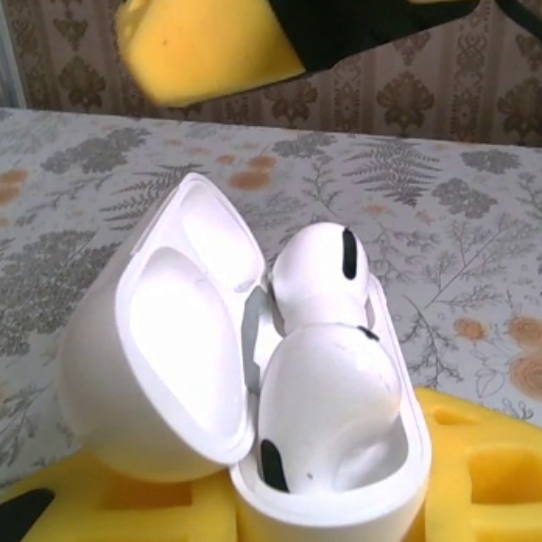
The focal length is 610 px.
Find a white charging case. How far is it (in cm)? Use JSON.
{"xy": [168, 341], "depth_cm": 6.0}
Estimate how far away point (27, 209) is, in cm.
54.9
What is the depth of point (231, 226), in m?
0.099
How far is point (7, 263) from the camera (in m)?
0.474
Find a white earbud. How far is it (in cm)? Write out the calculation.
Position in the image: (329, 405)
Opposite edges: (259, 408), (397, 408)
Apparent size = 397 − 259 = 138 px
Physical size ≈ 1.4 cm
Depth = focal length × physical size / apparent size = 610 × 1.4 / 138 = 6.2 cm
